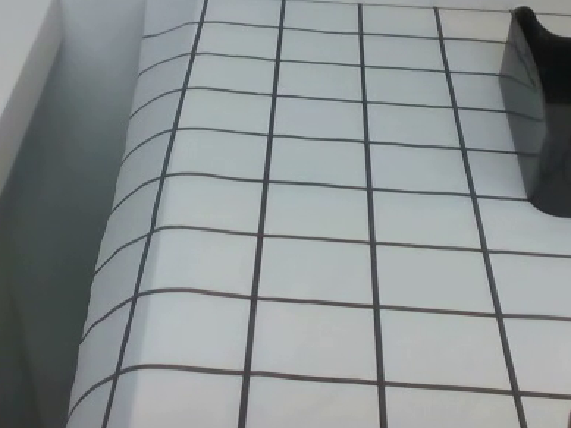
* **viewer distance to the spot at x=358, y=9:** 577 millimeters
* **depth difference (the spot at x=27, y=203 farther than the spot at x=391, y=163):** 233 millimeters
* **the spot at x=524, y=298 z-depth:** 370 millimeters
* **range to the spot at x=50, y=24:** 560 millimeters
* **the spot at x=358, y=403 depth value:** 321 millimeters
